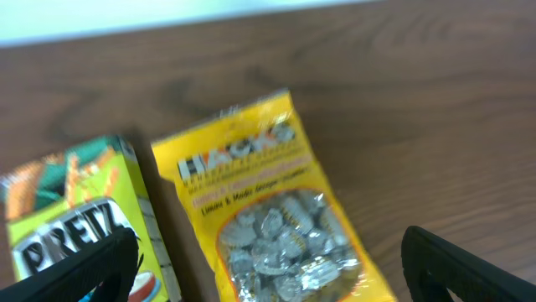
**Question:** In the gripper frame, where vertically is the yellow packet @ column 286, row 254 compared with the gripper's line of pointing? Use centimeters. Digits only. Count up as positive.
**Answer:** -6.4

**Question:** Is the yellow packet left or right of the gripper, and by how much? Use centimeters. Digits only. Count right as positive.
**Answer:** 1.3

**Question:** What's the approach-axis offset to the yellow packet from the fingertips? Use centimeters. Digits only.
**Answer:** 6.1

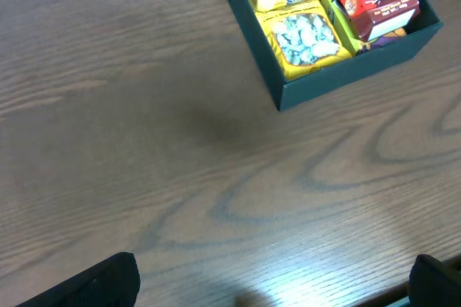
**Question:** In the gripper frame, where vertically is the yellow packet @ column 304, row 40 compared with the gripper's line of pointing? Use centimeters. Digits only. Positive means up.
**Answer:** 4.9

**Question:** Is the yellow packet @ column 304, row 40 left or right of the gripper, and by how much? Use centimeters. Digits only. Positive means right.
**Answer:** 4.1

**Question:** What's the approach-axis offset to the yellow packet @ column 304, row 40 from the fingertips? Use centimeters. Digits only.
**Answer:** 33.0

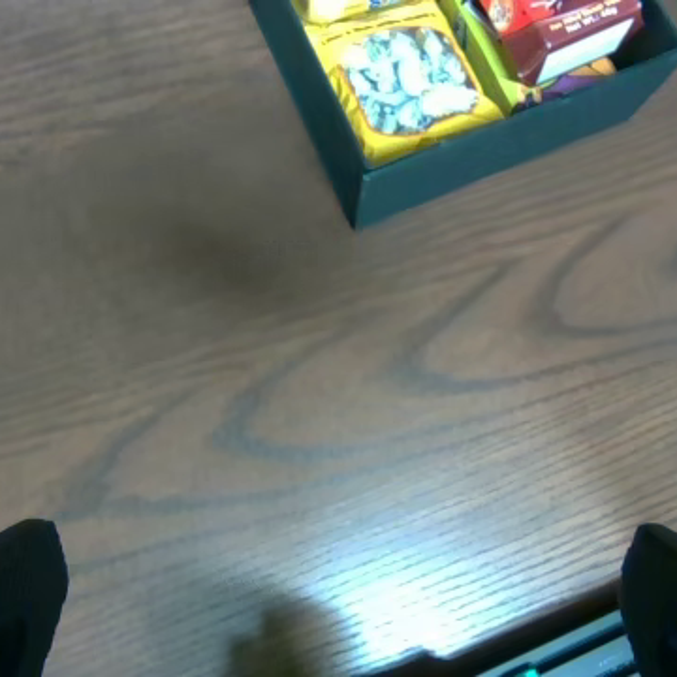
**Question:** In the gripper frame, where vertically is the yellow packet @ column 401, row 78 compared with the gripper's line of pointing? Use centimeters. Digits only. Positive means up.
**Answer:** 5.3

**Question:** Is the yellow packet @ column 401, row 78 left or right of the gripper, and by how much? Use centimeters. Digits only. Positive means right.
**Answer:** 3.8

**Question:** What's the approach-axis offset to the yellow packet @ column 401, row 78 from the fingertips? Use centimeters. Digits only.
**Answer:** 33.2

